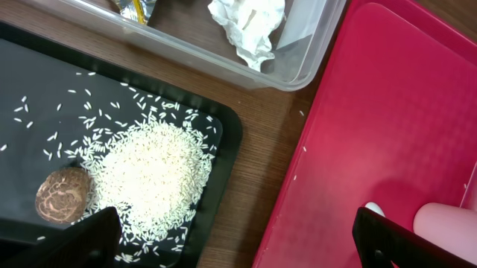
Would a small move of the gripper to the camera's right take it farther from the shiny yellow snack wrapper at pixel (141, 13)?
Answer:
yes
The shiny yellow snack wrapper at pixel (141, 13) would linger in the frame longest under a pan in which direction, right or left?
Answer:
left
